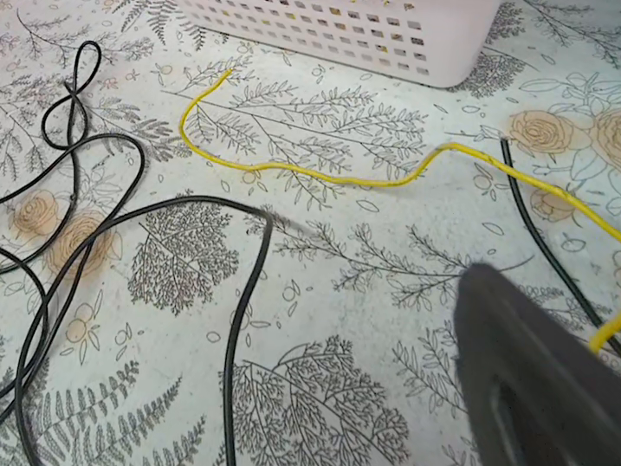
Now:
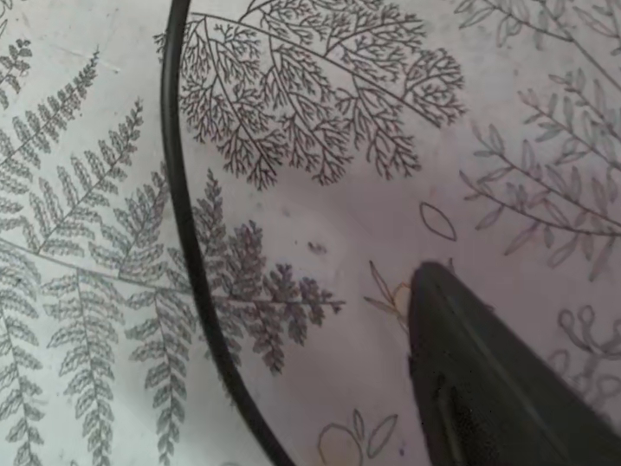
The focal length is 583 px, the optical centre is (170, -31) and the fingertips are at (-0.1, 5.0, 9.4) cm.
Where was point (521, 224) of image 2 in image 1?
out of view
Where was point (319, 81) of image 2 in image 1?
[319, 420]
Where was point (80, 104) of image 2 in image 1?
[165, 412]
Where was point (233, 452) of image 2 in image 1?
out of view
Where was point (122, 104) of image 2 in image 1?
[192, 417]
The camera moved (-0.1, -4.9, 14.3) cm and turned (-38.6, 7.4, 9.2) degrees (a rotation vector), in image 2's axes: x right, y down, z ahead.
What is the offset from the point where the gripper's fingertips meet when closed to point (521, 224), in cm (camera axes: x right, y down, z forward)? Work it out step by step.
Match in image 1: out of view, so can't triangulate
Depth ≈ 12.8 cm
Right of the camera ≈ 7.7 cm
Down from the camera ≈ 5.3 cm
From the fingertips = (right, down, depth) - fingertips = (7.7, 5.3, 12.8) - (-0.1, 5.0, 9.4) = (7.8, 0.3, 3.4) cm
Would the fingertips close on that exact spot? no
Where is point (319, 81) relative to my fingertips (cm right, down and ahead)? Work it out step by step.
Match in image 1: (319, 420)
Lens distortion: small, but non-square pixels can throw off triangulation
Depth ≈ 14.6 cm
Right of the camera ≈ 3.7 cm
Down from the camera ≈ 2.6 cm
From the fingertips = (right, down, depth) - fingertips = (3.7, 2.6, 14.6) - (-0.1, 5.0, 9.4) = (3.8, -2.4, 5.2) cm
Would the fingertips close on that exact spot? no
